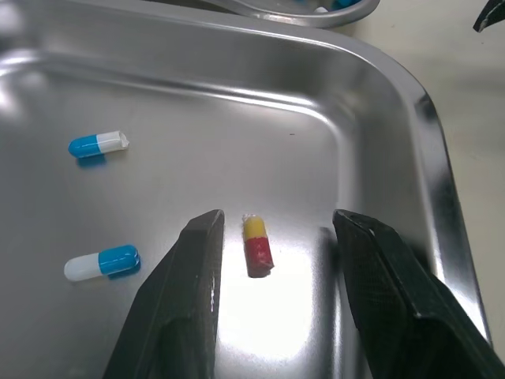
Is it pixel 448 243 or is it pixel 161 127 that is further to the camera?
pixel 161 127

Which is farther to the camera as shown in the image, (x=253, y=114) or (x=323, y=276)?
(x=253, y=114)

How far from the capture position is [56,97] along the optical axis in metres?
0.14

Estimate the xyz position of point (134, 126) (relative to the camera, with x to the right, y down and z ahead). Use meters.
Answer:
(-0.050, -0.027, 0.129)

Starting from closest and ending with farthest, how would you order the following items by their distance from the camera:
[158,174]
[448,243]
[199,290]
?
[199,290], [448,243], [158,174]

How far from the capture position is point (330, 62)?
0.13 metres

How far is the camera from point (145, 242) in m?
0.10

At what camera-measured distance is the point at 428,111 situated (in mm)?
110

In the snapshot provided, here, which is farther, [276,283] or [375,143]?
[375,143]

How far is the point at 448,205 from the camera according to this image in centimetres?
9.0

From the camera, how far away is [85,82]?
139mm

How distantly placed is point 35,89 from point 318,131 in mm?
127

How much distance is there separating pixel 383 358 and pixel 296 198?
6.1 cm

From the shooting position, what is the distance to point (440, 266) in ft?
0.26

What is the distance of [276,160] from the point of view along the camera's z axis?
0.12m

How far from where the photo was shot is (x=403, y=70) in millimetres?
121

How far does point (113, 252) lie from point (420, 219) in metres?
0.09

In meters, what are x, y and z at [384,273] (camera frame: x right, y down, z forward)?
(0.027, 0.017, 0.065)

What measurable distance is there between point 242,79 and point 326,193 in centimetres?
6.3

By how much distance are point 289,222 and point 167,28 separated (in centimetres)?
9.5

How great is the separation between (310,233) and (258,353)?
0.04 meters

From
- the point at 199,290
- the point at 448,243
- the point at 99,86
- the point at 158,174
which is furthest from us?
the point at 99,86

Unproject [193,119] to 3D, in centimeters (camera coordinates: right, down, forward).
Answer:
(-2.6, -3.1, 13.3)
